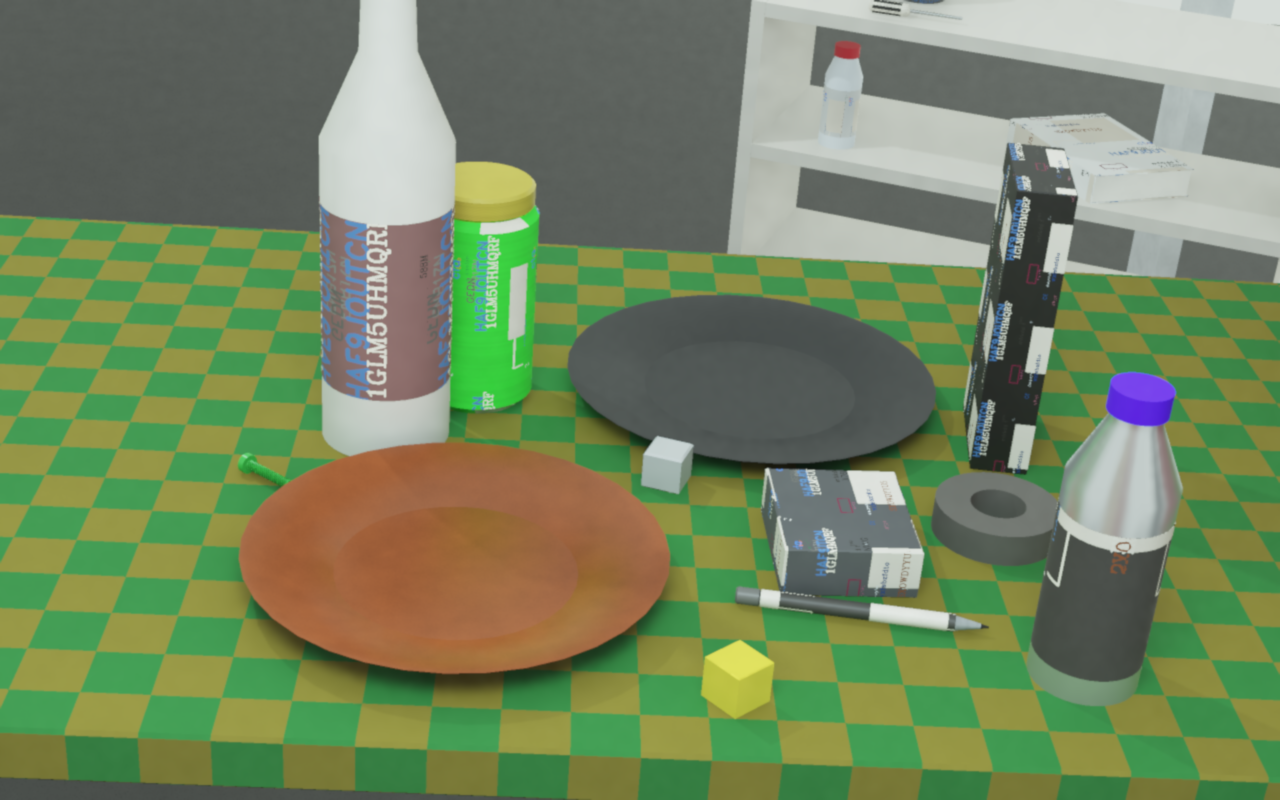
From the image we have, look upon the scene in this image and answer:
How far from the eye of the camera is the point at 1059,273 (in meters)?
1.087

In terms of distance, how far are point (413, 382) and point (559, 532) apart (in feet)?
0.424

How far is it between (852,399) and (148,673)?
0.497 m

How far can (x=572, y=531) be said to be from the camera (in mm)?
1044

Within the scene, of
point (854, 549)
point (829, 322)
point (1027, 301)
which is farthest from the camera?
point (829, 322)

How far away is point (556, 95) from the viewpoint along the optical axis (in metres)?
4.573

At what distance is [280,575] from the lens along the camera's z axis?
3.196 feet

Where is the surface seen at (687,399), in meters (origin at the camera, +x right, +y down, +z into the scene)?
(0.030, 0.000, 1.199)

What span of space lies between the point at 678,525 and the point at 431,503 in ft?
0.459

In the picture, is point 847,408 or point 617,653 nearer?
point 617,653

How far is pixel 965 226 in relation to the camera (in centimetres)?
399.7

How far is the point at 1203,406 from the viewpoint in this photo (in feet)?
4.096

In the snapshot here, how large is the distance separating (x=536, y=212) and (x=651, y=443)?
0.513 feet

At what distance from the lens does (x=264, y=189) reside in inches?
154.18

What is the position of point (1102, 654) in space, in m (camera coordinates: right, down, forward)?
(0.227, 0.125, 0.929)

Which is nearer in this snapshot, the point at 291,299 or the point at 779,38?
the point at 291,299

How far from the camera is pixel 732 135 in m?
4.404
